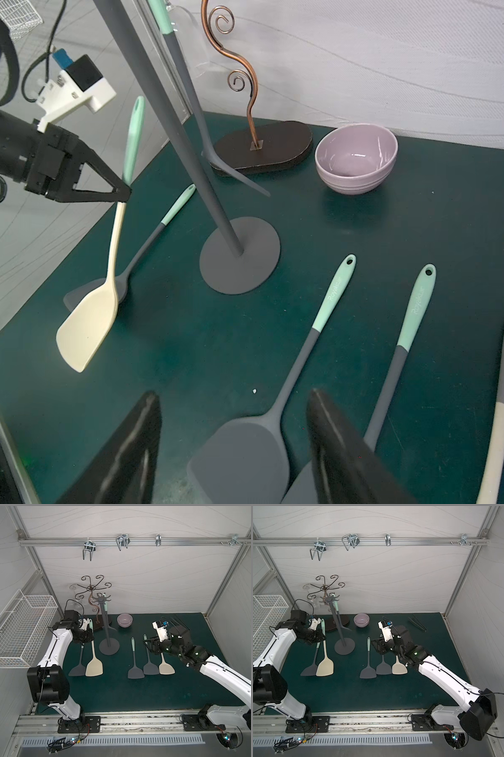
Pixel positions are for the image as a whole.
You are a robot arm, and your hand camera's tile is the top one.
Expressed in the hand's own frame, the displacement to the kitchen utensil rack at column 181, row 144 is 5 cm left, 4 cm up and 26 cm forward.
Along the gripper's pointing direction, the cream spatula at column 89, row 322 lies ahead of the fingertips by 22 cm.
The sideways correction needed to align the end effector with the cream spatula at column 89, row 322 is 18 cm left.
